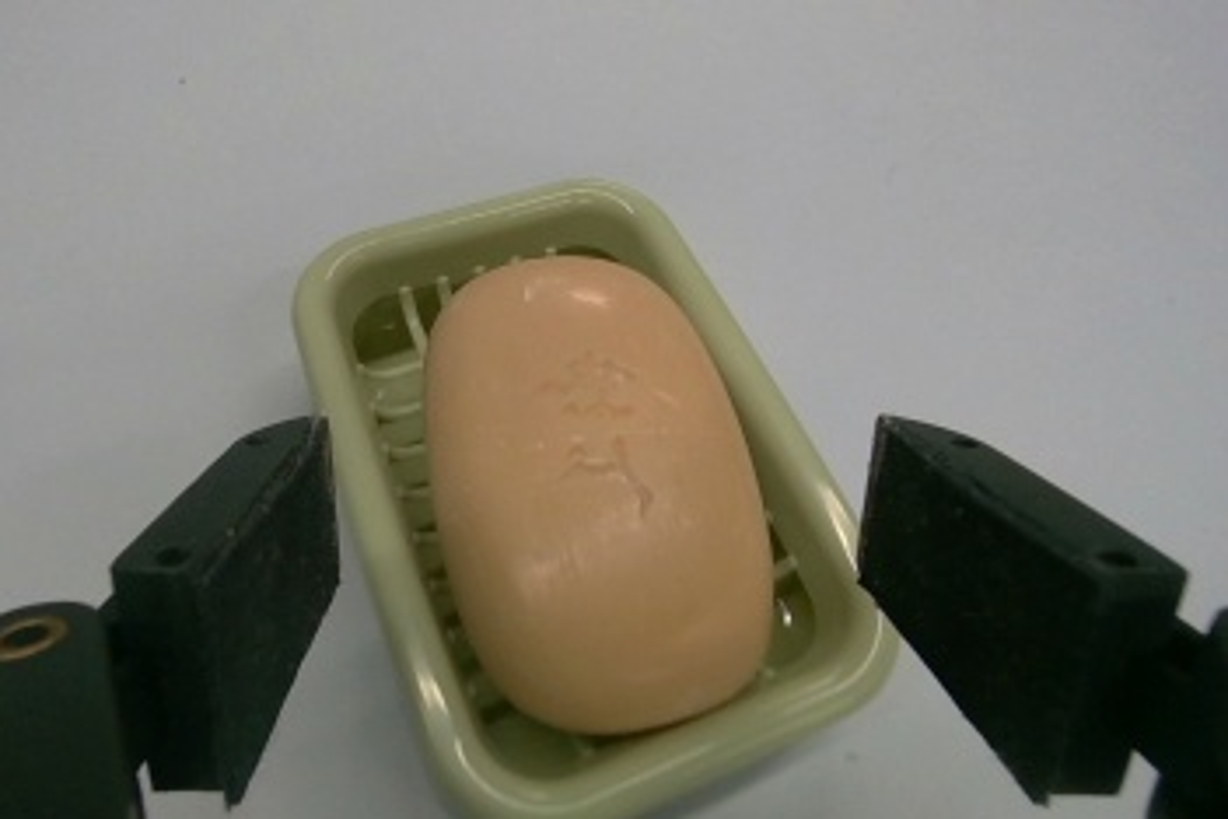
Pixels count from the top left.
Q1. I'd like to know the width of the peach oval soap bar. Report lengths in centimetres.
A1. 5.5

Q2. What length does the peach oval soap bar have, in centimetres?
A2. 8.6

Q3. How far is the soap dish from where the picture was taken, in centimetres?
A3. 11.5

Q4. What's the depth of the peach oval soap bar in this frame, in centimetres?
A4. 12.3

